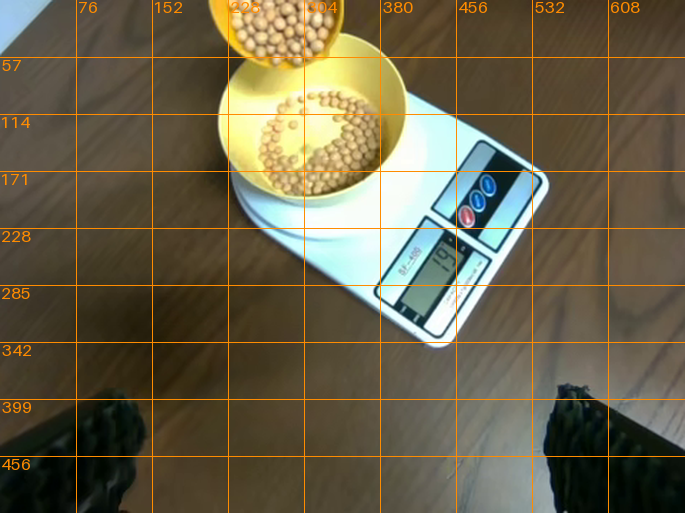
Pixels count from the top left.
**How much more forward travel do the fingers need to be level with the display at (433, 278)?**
207 millimetres.

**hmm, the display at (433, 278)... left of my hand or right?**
Right.

